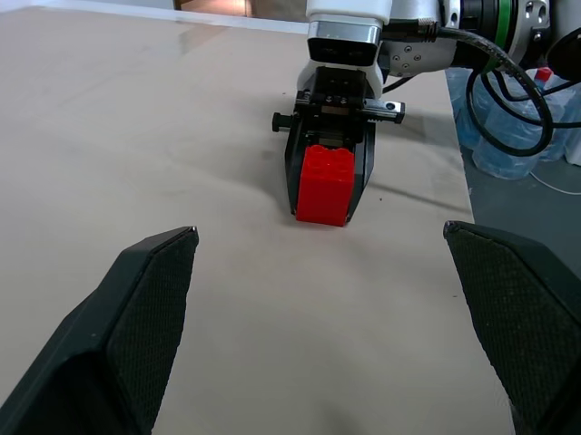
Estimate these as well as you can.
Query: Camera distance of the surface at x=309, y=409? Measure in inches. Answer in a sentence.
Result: The distance from the camera to the surface at x=309, y=409 is 5.4 inches.
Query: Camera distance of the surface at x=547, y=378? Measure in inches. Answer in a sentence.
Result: The distance from the camera to the surface at x=547, y=378 is 2.5 inches.
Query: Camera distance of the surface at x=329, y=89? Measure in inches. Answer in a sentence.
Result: The distance from the camera to the surface at x=329, y=89 is 9.5 inches.
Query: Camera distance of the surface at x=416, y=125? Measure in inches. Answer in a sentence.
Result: The distance from the camera to the surface at x=416, y=125 is 13.5 inches.
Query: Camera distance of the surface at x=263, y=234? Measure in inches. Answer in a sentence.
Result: The distance from the camera to the surface at x=263, y=234 is 8.4 inches.
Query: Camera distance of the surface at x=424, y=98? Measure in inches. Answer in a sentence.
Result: The distance from the camera to the surface at x=424, y=98 is 15.4 inches.
